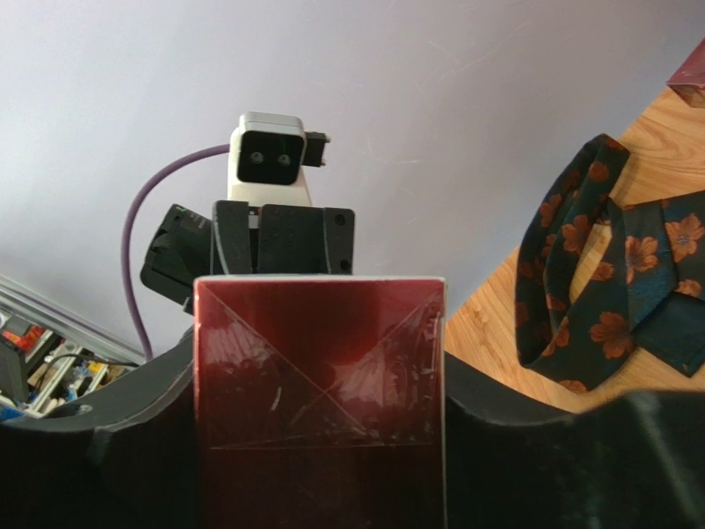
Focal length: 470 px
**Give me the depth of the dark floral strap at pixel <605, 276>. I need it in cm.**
47.7 centimetres

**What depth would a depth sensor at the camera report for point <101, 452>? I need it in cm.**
5.2 centimetres

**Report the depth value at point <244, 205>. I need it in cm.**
28.7 centimetres

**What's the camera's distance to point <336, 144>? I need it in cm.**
65.6 centimetres

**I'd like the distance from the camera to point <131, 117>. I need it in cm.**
61.6 centimetres

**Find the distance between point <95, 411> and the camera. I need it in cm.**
6.6 centimetres

